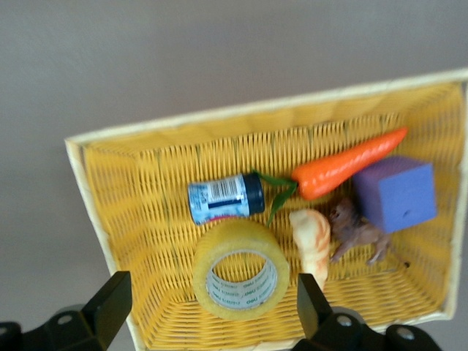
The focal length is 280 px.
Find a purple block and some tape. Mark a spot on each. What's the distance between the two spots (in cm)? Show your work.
Purple block: at (395, 193), depth ≈ 29.0 cm
Tape: at (243, 269), depth ≈ 37.6 cm
Offset in the image plane ≈ 18.8 cm
Depth offset = 37.6 - 29.0 = 8.6 cm
Total distance = √(offset in the image plane² + depth offset²) = √(18.8² + 8.6²) = 20.7 cm
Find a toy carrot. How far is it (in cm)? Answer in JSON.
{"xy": [349, 164], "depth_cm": 31.2}
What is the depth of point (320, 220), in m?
0.298
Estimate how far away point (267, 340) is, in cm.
34.6
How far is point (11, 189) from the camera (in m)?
0.325
